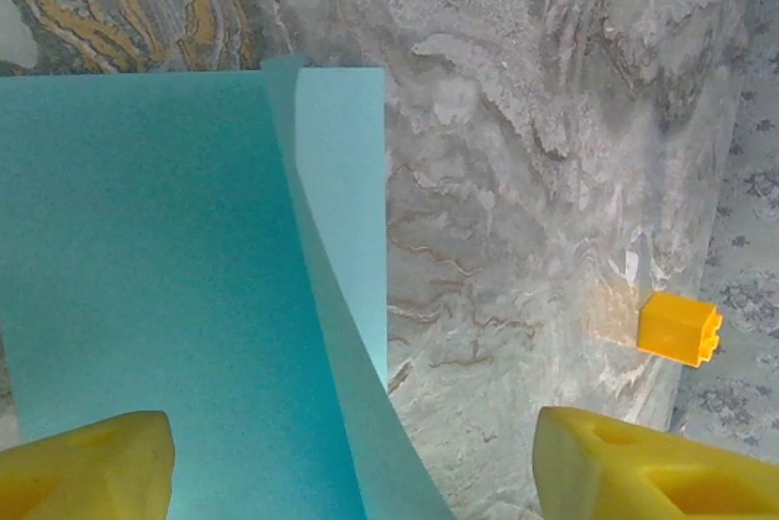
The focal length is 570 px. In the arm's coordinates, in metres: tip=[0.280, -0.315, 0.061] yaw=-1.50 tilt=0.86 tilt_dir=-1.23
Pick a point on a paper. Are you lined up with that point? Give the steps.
Paper: at (162, 282)
Going straight down, the gripper lands at: (211, 365)
Offset right in the picture ≈ -0.009 m
Offset up in the picture ≈ 0.020 m
Picture right, in the arm's axes = (cos(yaw), sin(yaw)) = (cos(-1.50), sin(-1.50)) = (0.071, -0.997)
Picture up, in the arm's axes = (-sin(yaw), cos(yaw)) = (0.997, 0.071)
Move = offset right × picture right + offset up × picture up = -0.009 × (0.071, -0.997) + 0.020 × (0.997, 0.071) = (0.019, 0.010) m
Target = tip + move = (0.280, -0.315) + (0.019, 0.010) = (0.299, -0.305) m
Distance to move = √(0.019² + 0.010²) = 0.021 m
Lined up (within 0.02 m)? 0.021 ≥ 0.02, so no
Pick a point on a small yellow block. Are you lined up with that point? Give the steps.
Small yellow block: at (680, 326)
Going straight down, the gripper lands at: (211, 365)
Offset right in the picture ≈ 0.346 m
Offset up in the picture ≈ -0.100 m (as if seen from straight overhead; perspective puts the point's pixel above the landing spot)
Picture right, in the arm's axes = (cos(yaw), sin(yaw)) = (cos(-1.50), sin(-1.50)) = (0.071, -0.997)
Picture up, in the arm's axes = (-sin(yaw), cos(yaw)) = (0.997, 0.071)
Move = offset right × picture right + offset up × picture up = 0.346 × (0.071, -0.997) + (-0.100) × (0.997, 0.071) = (-0.075, -0.352) m
Target = tip + move = (0.280, -0.315) + (-0.075, -0.352) = (0.205, -0.667) m
Distance to move = √((-0.075)² + (-0.352)²) = 0.360 m
Lined up (within 0.02 m)? 0.360 ≥ 0.02, so no
